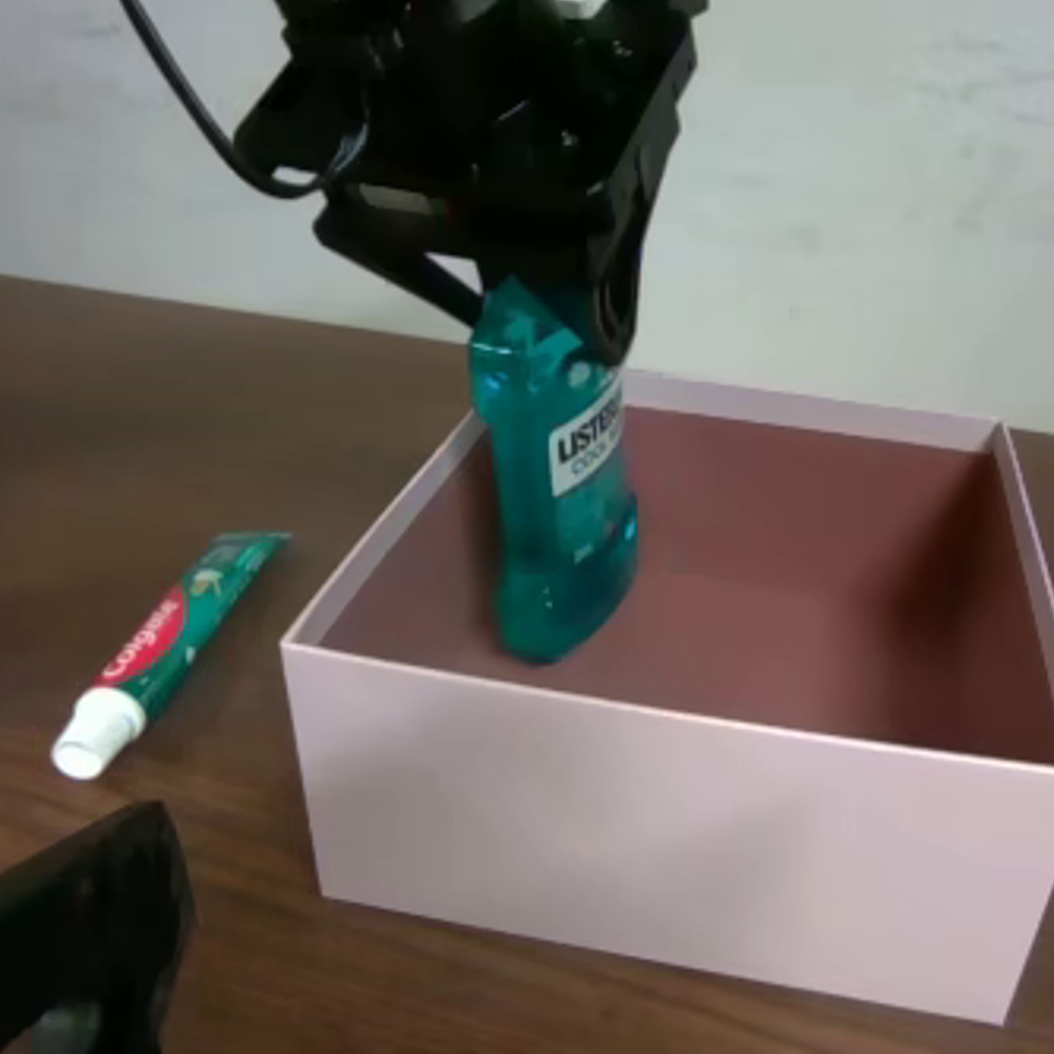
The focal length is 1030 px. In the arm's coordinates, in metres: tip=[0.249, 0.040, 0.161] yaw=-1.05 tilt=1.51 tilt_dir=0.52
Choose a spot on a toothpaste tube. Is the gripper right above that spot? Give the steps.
Toothpaste tube: pixel (137, 686)
Going straight down, the gripper lands: below the image
Gap right in the image ≈ -0.171 m
Gap up in the image ≈ 0.197 m
Image right, in the arm's axes = (cos(yaw), sin(yaw)) = (cos(-1.05), sin(-1.05)) = (0.498, -0.867)
Image up, in the arm's axes = (-sin(yaw), cos(yaw)) = (0.867, 0.498)
Move = gap right × image right + gap up × image up = -0.171 × (0.498, -0.867) + 0.197 × (0.867, 0.498) = (0.086, 0.246) m
Goal = tip + move = (0.249, 0.040) + (0.086, 0.246) = (0.335, 0.286) m
Distance to move = √(0.086² + 0.246²) = 0.261 m
Lined up (within 0.02 m)? 0.261 ≥ 0.02, so no
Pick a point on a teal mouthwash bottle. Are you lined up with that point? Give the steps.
Teal mouthwash bottle: pixel (544, 389)
Going straight down, the gripper lands: below the image
Gap right in the image ≈ -0.039 m
Gap up in the image ≈ 0.219 m
Image right, in the arm's axes = (cos(yaw), sin(yaw)) = (cos(-1.05), sin(-1.05)) = (0.498, -0.867)
Image up, in the arm's axes = (-sin(yaw), cos(yaw)) = (0.867, 0.498)
Move = gap right × image right + gap up × image up = -0.039 × (0.498, -0.867) + 0.219 × (0.867, 0.498) = (0.170, 0.143) m
Goal = tip + move = (0.249, 0.040) + (0.170, 0.143) = (0.419, 0.183) m
Distance to move = √(0.170² + 0.143²) = 0.222 m
Lined up (within 0.02 m)? 0.222 ≥ 0.02, so no
